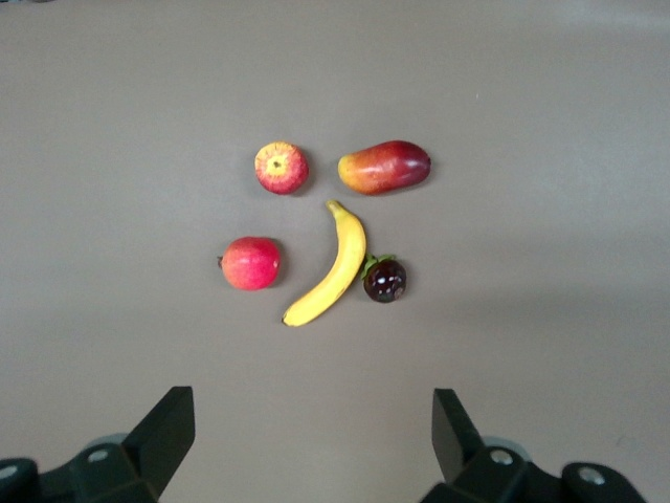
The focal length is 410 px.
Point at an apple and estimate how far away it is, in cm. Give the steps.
Location: (283, 170)
Opposite edges: (269, 143), (293, 191)
Size in pixels = √((293 - 269)² + (191 - 143)²) = 54 px
True size ≈ 6.9 cm
Depth = focal length · true size / size in pixels = 410 · 6.9 / 54 = 52.4 cm
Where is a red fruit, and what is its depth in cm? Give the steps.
Location: (249, 261)
Opposite edges: (219, 263), (280, 263)
Size in pixels = 280 - 219 = 61 px
True size ≈ 8.3 cm
Depth = focal length · true size / size in pixels = 410 · 8.3 / 61 = 55.8 cm
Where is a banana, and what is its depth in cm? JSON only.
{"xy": [331, 287], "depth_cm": 56.2}
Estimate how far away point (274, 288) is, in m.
0.613
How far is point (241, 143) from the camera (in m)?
0.595
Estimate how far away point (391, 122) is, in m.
0.567
